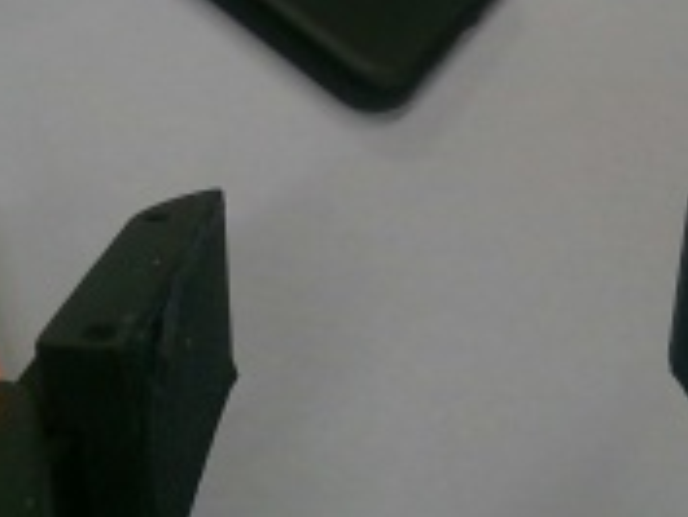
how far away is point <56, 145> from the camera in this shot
16.6 cm
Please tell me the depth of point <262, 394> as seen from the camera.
15.7 cm
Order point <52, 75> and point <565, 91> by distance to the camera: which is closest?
point <52, 75>
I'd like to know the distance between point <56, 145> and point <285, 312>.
5.5 cm
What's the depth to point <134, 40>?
18.3 cm
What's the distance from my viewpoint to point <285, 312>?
16.7 cm
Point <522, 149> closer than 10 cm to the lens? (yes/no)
no
